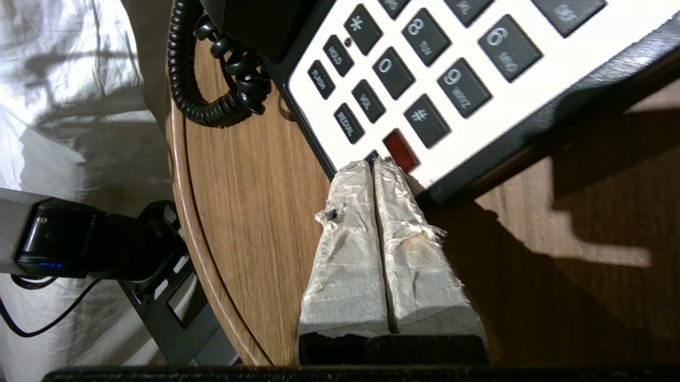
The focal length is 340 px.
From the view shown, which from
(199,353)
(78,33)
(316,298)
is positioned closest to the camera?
(316,298)

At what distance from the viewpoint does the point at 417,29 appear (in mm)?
106

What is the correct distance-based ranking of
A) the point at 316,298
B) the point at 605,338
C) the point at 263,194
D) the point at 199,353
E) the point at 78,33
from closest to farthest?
the point at 316,298 → the point at 605,338 → the point at 263,194 → the point at 78,33 → the point at 199,353

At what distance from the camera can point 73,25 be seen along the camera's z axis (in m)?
0.355

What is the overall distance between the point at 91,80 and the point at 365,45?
1.339ft

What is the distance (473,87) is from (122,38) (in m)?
0.421

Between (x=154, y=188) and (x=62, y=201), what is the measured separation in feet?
0.594

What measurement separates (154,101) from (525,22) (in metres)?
0.478

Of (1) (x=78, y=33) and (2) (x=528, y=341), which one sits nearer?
(2) (x=528, y=341)

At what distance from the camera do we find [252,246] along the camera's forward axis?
23.3cm

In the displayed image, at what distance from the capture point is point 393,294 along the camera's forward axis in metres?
0.078

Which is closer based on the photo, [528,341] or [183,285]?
[528,341]

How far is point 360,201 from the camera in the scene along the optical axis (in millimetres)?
99

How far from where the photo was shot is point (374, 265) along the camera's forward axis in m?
0.083

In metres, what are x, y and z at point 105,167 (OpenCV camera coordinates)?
(-0.345, -0.036, 0.493)

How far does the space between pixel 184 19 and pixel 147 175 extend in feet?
1.265

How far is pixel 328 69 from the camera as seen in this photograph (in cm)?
13.5

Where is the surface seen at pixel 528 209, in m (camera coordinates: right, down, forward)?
(0.072, 0.007, 0.130)

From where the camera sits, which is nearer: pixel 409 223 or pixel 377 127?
pixel 409 223

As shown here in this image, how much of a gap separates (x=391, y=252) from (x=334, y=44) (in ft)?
0.278

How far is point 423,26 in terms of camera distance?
4.13 inches

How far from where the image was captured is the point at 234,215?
0.793ft

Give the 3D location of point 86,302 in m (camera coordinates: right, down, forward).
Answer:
(-0.486, 0.210, 0.640)
